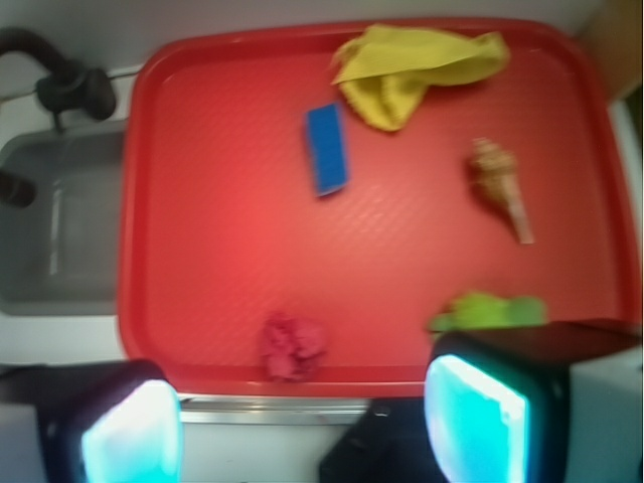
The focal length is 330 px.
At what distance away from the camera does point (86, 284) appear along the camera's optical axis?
0.278 meters

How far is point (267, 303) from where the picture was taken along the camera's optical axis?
0.255 meters

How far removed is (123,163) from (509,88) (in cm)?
33.9

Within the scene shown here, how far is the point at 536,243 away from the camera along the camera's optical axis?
24.6 centimetres

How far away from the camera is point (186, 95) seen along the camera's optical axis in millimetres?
284

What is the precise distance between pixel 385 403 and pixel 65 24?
1.288 ft

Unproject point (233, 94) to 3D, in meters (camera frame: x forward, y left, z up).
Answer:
(0.281, 0.062, 0.131)

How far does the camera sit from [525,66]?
26.8 centimetres

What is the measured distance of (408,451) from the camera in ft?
0.697

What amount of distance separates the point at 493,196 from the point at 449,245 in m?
0.047

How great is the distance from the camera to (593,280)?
0.239 meters

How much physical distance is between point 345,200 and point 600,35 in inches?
10.76

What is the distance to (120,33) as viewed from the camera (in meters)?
0.268

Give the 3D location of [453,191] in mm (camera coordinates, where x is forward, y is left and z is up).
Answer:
(255, -115, 43)

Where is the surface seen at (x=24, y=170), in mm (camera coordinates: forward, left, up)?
(294, 268, 72)

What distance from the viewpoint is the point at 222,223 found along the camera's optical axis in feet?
0.872

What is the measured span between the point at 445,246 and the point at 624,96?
20.9cm

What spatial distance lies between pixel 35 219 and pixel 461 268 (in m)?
0.371
